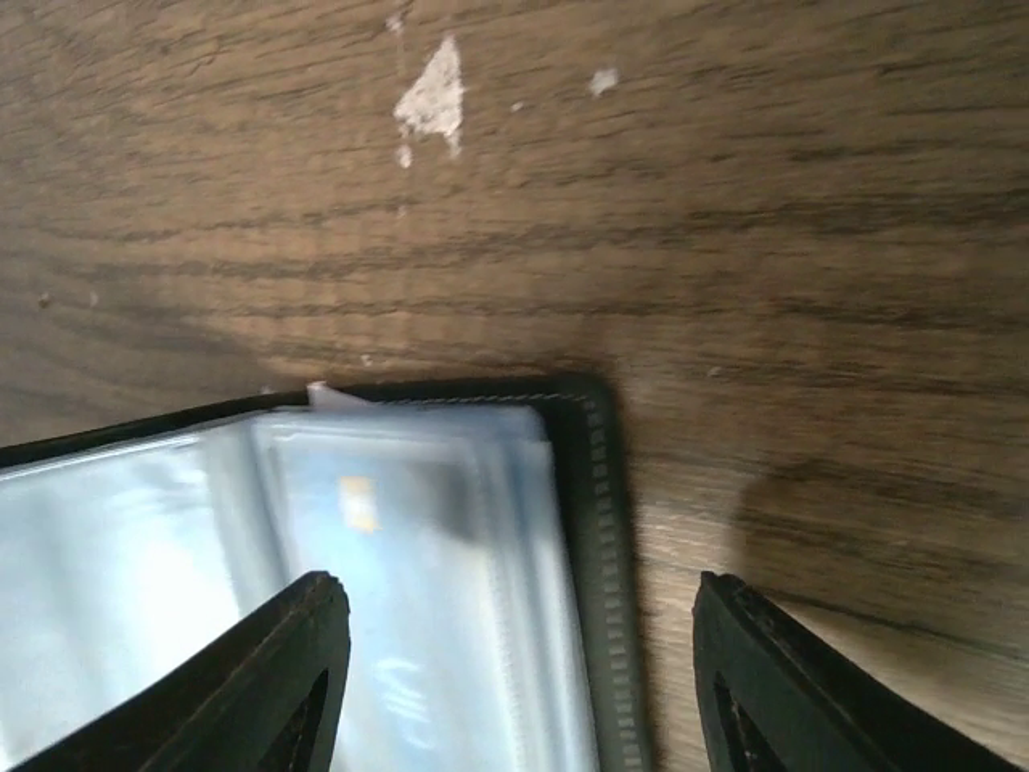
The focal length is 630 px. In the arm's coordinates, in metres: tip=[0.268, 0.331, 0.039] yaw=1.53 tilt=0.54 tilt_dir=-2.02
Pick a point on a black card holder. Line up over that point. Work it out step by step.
Black card holder: pixel (576, 406)
Going straight down, the gripper lands at: (583, 548)
Error right in the picture: about -0.002 m
Error up in the picture: about 0.026 m
Picture right, in the arm's axes = (cos(yaw), sin(yaw)) = (cos(1.53), sin(1.53)) = (0.041, 0.999)
Picture up, in the arm's axes = (-sin(yaw), cos(yaw)) = (-0.999, 0.041)
Move = error right * picture right + error up * picture up = -0.002 * (0.041, 0.999) + 0.026 * (-0.999, 0.041) = (-0.026, -0.001) m
Goal = tip + move = (0.268, 0.331) + (-0.026, -0.001) = (0.242, 0.330) m
Length of the move = sqrt((-0.026)^2 + (-0.001)^2) = 0.026 m
Lined up to begin with (within 0.02 m)? 0.026 >= 0.02, so no
